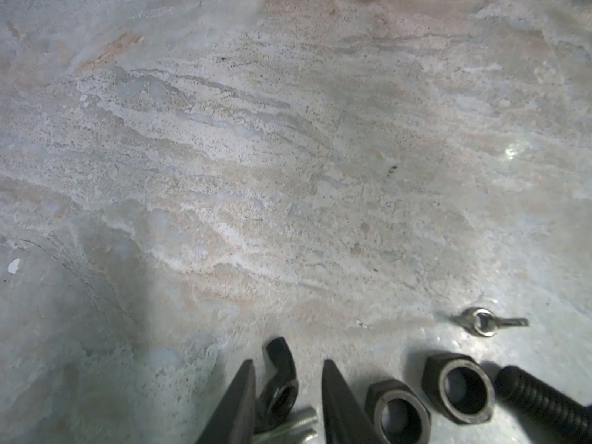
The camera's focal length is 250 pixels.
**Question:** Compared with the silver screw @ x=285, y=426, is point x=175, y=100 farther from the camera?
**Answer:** yes

